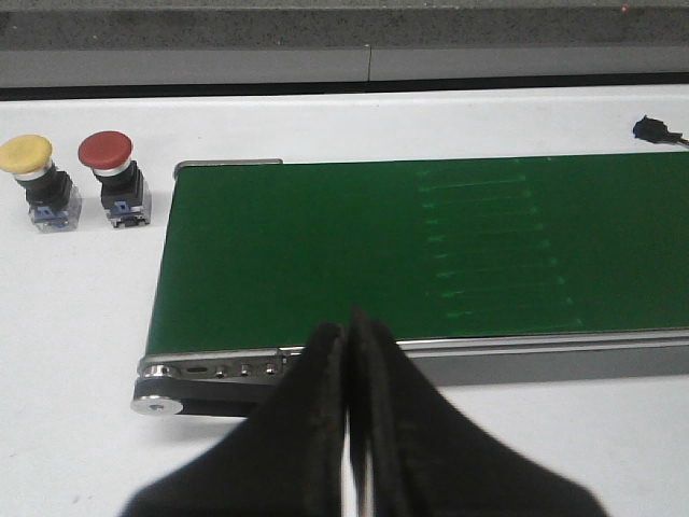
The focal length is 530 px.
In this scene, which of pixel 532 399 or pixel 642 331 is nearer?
pixel 642 331

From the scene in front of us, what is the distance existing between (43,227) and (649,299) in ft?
1.472

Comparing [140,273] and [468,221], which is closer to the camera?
[468,221]

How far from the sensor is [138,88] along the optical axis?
55.0 cm

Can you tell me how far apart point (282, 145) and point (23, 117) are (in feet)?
0.849

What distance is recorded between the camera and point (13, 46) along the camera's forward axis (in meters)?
0.496

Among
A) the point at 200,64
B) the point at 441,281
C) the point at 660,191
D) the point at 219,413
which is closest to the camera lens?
the point at 219,413

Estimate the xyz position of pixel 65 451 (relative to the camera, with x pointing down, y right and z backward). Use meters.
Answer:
(0.137, -0.177, -0.335)

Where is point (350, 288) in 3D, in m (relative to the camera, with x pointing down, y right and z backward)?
(0.034, 0.003, -0.334)

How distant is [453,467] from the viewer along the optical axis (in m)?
0.063

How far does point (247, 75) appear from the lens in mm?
546

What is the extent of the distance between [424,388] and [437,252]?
27.3 cm

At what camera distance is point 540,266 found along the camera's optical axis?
0.347 meters

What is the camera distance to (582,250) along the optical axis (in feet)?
1.168

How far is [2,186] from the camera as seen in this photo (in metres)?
0.468

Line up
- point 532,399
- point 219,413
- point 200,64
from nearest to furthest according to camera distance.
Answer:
point 219,413
point 532,399
point 200,64

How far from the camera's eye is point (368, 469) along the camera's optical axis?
87mm

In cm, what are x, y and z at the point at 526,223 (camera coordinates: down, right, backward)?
(-0.8, 12.6, -36.9)

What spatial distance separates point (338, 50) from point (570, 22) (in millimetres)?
221

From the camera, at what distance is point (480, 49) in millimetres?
533

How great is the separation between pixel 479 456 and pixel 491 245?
30.3 cm

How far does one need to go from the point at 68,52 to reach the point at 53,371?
1.011 feet

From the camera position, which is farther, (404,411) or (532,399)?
(532,399)
